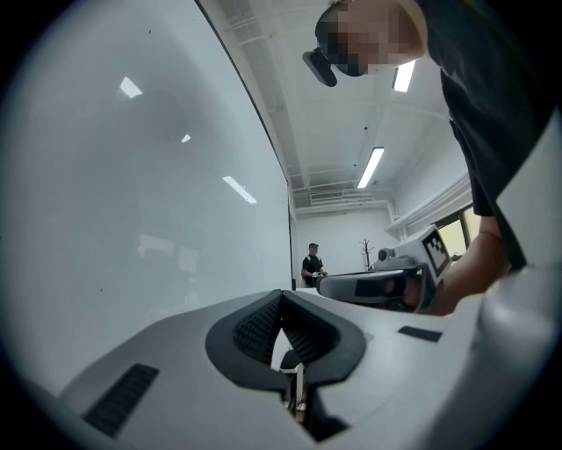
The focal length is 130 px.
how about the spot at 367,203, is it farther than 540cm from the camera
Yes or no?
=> no
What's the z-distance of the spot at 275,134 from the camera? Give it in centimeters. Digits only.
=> 216.7
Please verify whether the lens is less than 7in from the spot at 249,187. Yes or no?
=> no
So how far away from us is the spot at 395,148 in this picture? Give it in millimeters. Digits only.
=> 2099
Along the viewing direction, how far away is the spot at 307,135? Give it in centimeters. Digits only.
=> 219.9
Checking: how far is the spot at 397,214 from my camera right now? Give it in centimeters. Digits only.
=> 305.6
